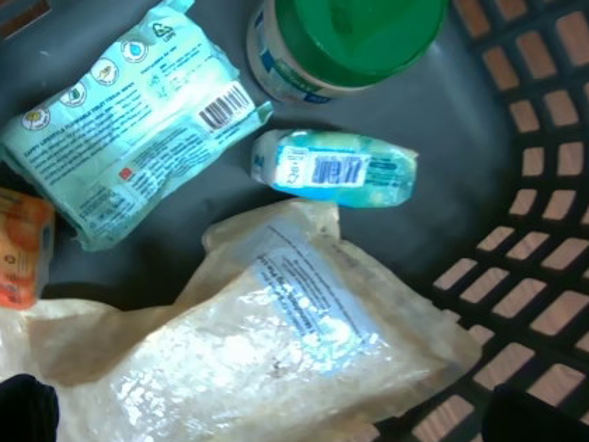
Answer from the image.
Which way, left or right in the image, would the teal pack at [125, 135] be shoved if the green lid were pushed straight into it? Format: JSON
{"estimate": "left"}

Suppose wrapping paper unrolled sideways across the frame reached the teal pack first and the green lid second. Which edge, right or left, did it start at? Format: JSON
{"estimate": "left"}

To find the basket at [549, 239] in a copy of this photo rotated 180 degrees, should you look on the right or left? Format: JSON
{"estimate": "left"}

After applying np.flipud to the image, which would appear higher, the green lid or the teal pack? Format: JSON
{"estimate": "the teal pack"}

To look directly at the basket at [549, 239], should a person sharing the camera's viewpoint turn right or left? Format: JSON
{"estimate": "right"}

